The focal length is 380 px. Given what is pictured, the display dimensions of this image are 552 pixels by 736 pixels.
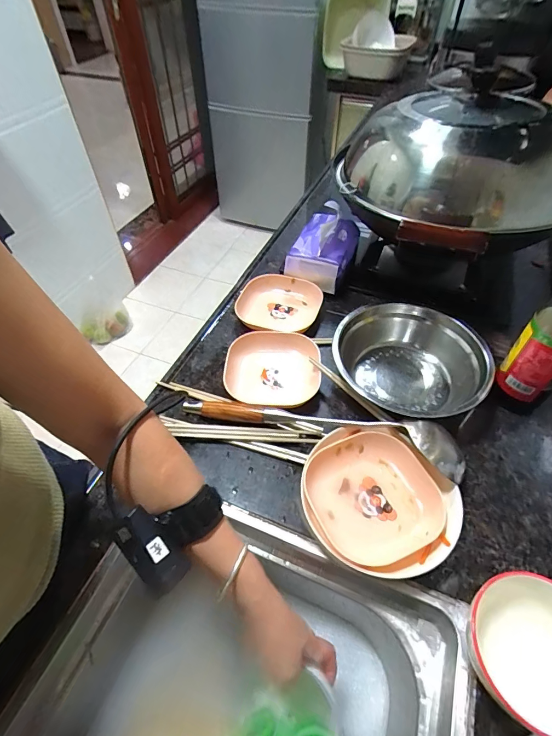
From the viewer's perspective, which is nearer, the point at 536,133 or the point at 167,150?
the point at 536,133

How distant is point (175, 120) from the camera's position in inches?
80.14

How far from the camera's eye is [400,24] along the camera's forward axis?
1362 mm

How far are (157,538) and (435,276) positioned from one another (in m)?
0.641

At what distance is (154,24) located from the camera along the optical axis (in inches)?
69.58

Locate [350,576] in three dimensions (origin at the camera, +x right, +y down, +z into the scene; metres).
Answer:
(0.083, 0.232, 0.424)

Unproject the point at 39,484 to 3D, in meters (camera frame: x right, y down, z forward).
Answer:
(-0.223, 0.109, 0.357)

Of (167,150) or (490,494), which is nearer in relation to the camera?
(490,494)

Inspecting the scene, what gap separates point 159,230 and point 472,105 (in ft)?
6.333

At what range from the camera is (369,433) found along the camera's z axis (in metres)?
0.480

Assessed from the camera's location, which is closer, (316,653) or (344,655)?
(316,653)

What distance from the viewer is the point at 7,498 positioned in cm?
31.5

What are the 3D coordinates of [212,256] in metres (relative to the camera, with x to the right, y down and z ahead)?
(-0.346, -0.607, 2.060)

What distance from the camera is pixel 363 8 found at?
1.353 meters

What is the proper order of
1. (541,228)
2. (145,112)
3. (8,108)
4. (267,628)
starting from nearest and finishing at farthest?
1. (267,628)
2. (541,228)
3. (8,108)
4. (145,112)

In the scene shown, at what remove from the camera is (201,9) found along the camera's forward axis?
5.225 ft

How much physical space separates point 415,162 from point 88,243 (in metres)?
1.491

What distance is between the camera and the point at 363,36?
1406mm

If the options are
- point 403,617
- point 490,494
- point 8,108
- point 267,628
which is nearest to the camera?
point 267,628

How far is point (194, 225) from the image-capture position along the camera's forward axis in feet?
7.119

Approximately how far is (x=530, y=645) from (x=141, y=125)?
239.0 centimetres

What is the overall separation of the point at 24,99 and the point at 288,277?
53.24 inches

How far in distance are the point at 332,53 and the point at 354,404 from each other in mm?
1649
